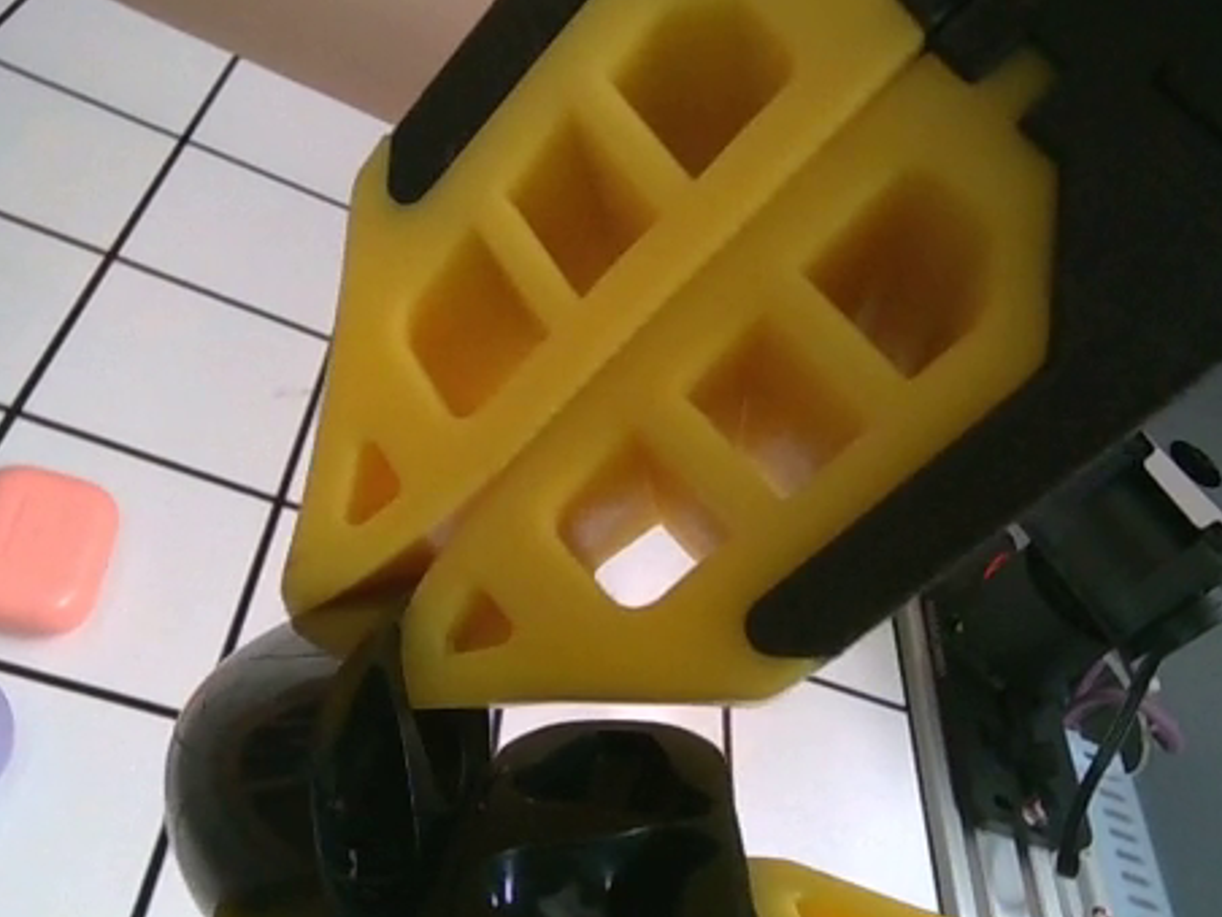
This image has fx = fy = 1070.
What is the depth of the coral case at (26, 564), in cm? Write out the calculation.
True size ≈ 5.6 cm
Edge pixels: (7, 630), (54, 472)
Size in pixels = sqrt((54 - 7)^2 + (630 - 472)^2) = 165 px
Depth = focal length * true size / size in pixels = 1070 * 5.6 / 165 = 36.3 cm
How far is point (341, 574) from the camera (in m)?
0.084
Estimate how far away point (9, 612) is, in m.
0.330
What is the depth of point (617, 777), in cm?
8.6
